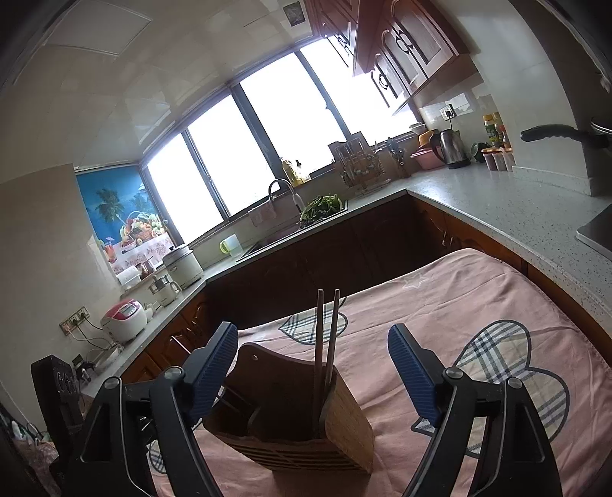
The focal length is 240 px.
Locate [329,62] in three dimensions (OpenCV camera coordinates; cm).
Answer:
(16.6, -175.6, 150.9)

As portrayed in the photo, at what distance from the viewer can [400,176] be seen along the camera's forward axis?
1477mm

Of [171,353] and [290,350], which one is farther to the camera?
[171,353]

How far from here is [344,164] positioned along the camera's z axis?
1491mm

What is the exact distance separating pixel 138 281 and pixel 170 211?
1.01 m

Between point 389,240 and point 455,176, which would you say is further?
point 389,240

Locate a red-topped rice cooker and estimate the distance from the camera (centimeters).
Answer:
(124, 319), 98.5 centimeters

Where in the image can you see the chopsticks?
[319, 338]

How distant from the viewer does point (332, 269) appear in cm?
138.9

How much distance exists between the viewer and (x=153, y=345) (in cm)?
98.2

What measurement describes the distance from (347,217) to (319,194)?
59.4 cm

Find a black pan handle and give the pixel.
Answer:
(551, 134)

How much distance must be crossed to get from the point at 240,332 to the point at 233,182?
1.76 metres

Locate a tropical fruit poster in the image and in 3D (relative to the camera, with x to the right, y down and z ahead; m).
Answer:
(122, 214), at (-1.769, -0.449, 1.655)

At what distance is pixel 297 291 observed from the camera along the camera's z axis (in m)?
1.48

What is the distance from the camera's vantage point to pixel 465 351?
26.4 centimetres

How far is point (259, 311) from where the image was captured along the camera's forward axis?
5.172 ft

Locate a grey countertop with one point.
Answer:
[509, 214]

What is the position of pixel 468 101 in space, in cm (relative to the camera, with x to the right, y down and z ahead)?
(84.9, -86.9, 82.5)

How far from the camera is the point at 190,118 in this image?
1780 millimetres

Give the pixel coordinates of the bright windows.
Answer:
(291, 126)

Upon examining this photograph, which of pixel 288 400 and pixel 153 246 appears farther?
pixel 153 246

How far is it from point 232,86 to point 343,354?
2.31 meters
